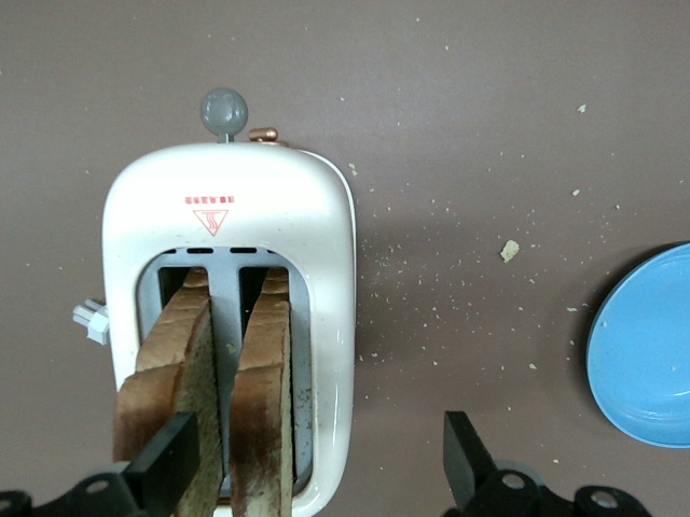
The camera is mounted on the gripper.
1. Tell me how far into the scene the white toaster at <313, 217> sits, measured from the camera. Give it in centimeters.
20.5 centimeters
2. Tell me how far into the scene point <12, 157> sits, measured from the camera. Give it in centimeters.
35.1 centimeters
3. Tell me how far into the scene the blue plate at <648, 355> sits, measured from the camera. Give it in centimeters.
38.8 centimeters
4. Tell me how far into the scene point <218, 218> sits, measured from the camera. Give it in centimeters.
20.1 centimeters
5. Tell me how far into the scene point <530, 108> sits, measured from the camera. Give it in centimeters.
34.5 centimeters
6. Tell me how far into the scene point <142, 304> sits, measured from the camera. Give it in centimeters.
21.4 centimeters
